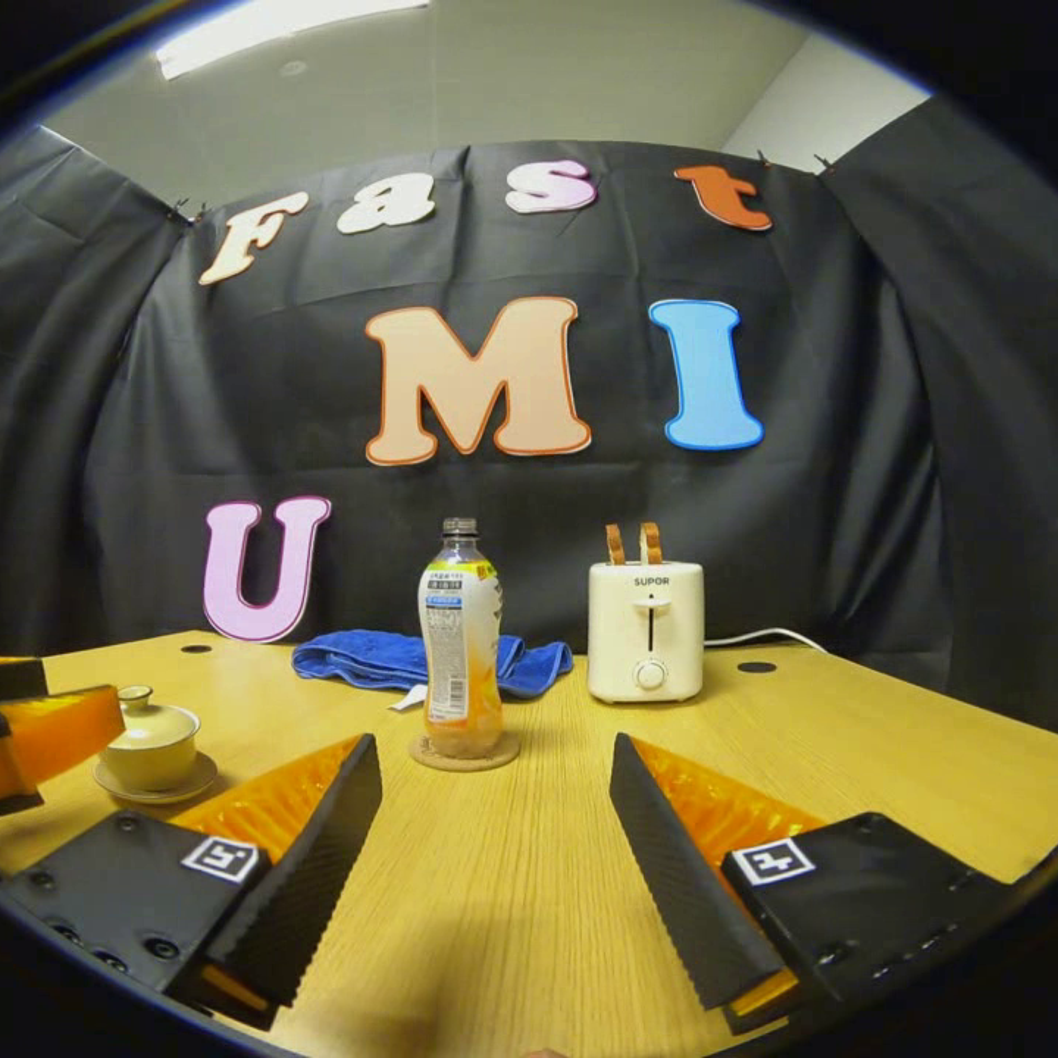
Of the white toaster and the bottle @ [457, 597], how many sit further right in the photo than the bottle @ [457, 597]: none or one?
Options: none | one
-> one
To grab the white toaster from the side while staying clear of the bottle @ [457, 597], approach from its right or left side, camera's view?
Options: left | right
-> right
